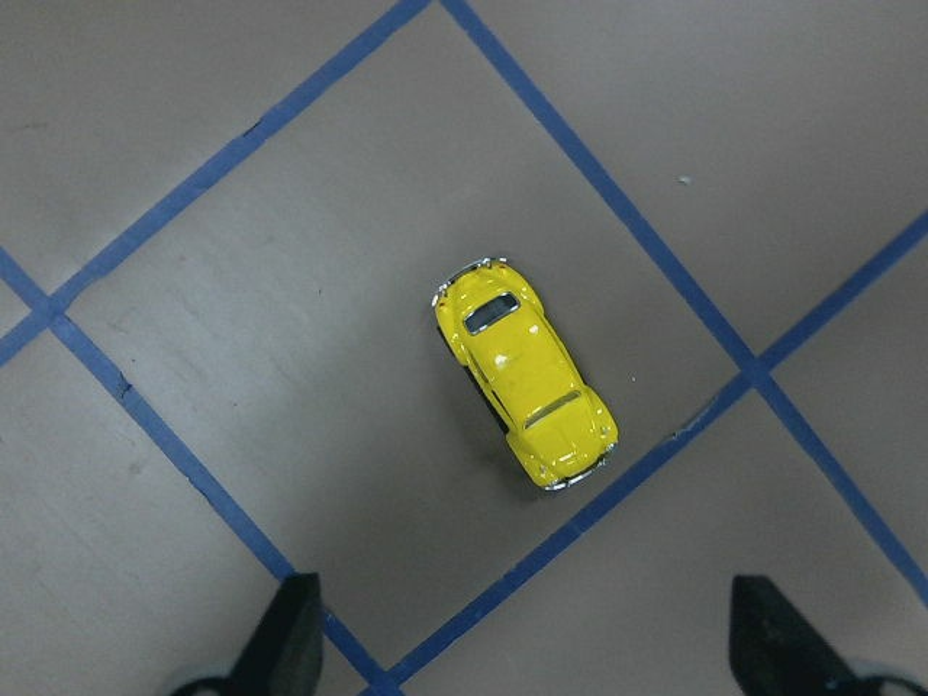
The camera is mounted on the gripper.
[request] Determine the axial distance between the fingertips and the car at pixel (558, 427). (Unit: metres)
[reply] approximately 0.142m
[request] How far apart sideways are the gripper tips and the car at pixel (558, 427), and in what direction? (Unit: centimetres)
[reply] right: 2.8cm
